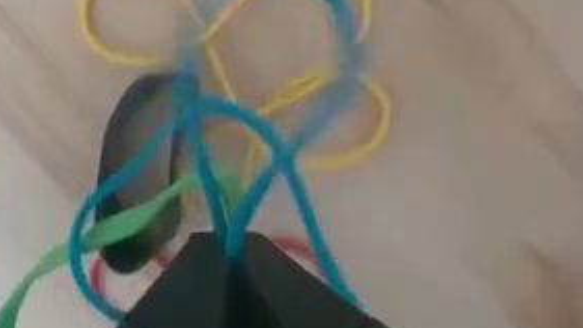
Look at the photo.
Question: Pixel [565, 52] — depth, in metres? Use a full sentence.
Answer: In camera coordinates, pixel [565, 52] has a depth of 0.169 m.

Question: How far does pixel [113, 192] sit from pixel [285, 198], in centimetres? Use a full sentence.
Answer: As the crow flies, pixel [285, 198] to pixel [113, 192] is 4.6 cm.

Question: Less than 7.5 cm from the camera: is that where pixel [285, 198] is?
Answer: No

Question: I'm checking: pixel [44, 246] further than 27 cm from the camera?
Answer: No

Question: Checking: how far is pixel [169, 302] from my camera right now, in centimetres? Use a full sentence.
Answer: Measured from the camera, pixel [169, 302] is 7.5 cm away.

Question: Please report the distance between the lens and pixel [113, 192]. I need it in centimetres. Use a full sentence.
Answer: Relative to the camera, pixel [113, 192] sits at a depth of 17.5 cm.

